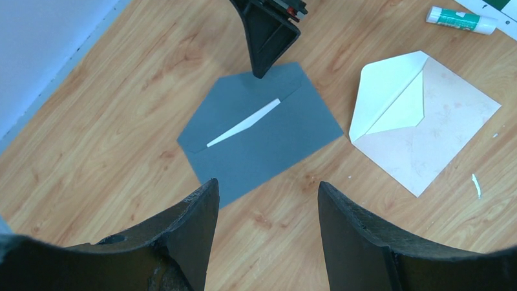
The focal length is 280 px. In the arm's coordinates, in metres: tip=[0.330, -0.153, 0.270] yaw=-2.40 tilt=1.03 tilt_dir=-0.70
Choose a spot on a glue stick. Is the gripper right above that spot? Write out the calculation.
Glue stick: pixel (466, 21)
Where the gripper would land: (305, 188)
Error right in the image ≈ 0.213 m
Error up in the image ≈ 0.219 m
Image right, in the arm's axes = (cos(yaw), sin(yaw)) = (cos(-2.40), sin(-2.40)) = (-0.737, -0.675)
Image up, in the arm's axes = (-sin(yaw), cos(yaw)) = (0.675, -0.737)
Move = error right · image right + error up · image up = 0.213 · (-0.737, -0.675) + 0.219 · (0.675, -0.737) = (-0.009, -0.305) m
New position = tip + move = (0.330, -0.153) + (-0.009, -0.305) = (0.321, -0.458) m
Distance to move = √((-0.009)² + (-0.305)²) = 0.305 m
Lined up (within 0.02 m)? 0.305 ≥ 0.02, so no
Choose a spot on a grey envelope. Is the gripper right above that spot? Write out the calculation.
Grey envelope: pixel (296, 129)
Where the gripper would land: (305, 188)
Error right in the image ≈ -0.012 m
Error up in the image ≈ 0.086 m
Image right, in the arm's axes = (cos(yaw), sin(yaw)) = (cos(-2.40), sin(-2.40)) = (-0.737, -0.675)
Image up, in the arm's axes = (-sin(yaw), cos(yaw)) = (0.675, -0.737)
Move = error right · image right + error up · image up = -0.012 · (-0.737, -0.675) + 0.086 · (0.675, -0.737) = (0.067, -0.055) m
New position = tip + move = (0.330, -0.153) + (0.067, -0.055) = (0.397, -0.208) m
Distance to move = √(0.067² + (-0.055)²) = 0.087 m
Lined up (within 0.02 m)? 0.087 ≥ 0.02, so no
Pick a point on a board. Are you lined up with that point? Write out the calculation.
Board: pixel (516, 9)
Where the gripper would land: (305, 188)
Error right in the image ≈ 0.281 m
Error up in the image ≈ 0.240 m
Image right, in the arm's axes = (cos(yaw), sin(yaw)) = (cos(-2.40), sin(-2.40)) = (-0.737, -0.675)
Image up, in the arm's axes = (-sin(yaw), cos(yaw)) = (0.675, -0.737)
Move = error right · image right + error up · image up = 0.281 · (-0.737, -0.675) + 0.240 · (0.675, -0.737) = (-0.045, -0.367) m
New position = tip + move = (0.330, -0.153) + (-0.045, -0.367) = (0.285, -0.520) m
Distance to move = √((-0.045)² + (-0.367)²) = 0.370 m
Lined up (within 0.02 m)? 0.370 ≥ 0.02, so no
